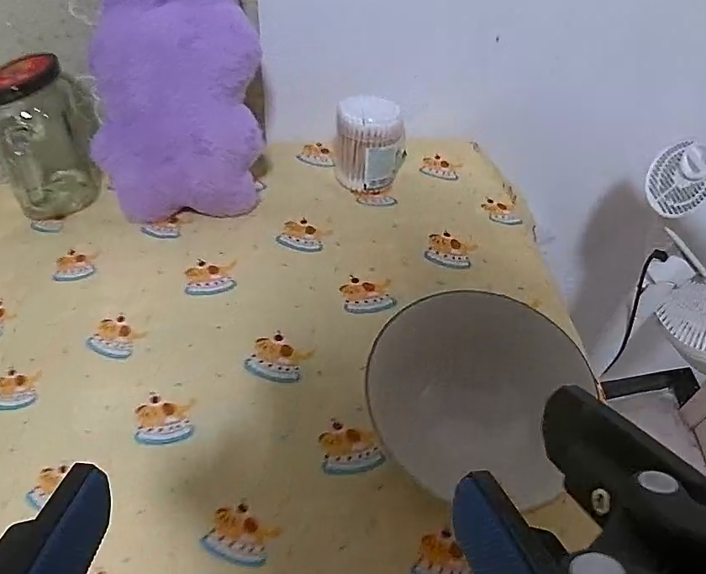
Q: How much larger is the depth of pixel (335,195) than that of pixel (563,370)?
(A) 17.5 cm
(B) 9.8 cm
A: A
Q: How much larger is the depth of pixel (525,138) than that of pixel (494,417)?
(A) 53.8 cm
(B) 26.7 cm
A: B
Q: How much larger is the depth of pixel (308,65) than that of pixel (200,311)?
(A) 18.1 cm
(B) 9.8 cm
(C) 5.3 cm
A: B
